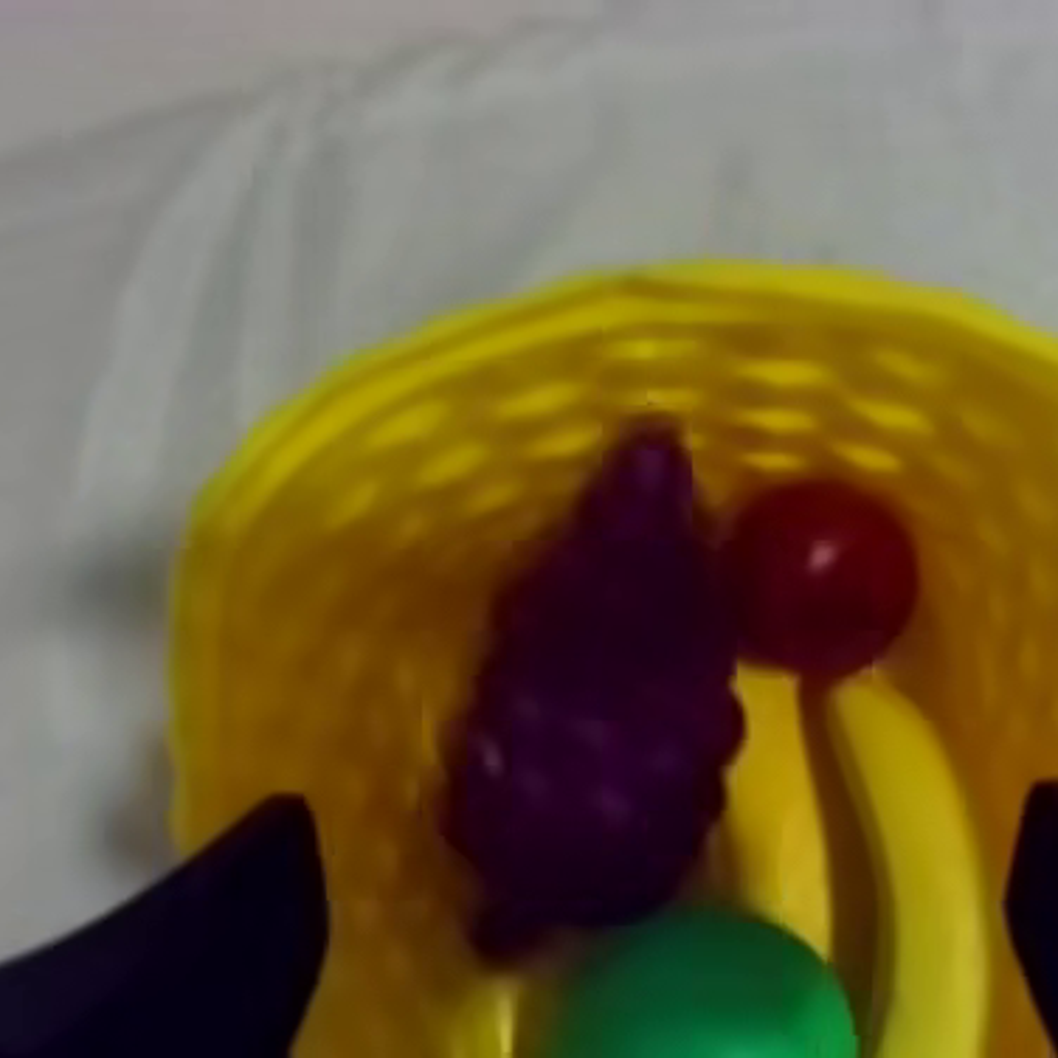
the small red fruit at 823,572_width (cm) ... 4.6
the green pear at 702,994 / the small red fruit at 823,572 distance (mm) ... 105
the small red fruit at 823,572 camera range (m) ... 0.266
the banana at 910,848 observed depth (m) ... 0.257
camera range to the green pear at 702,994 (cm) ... 23.0
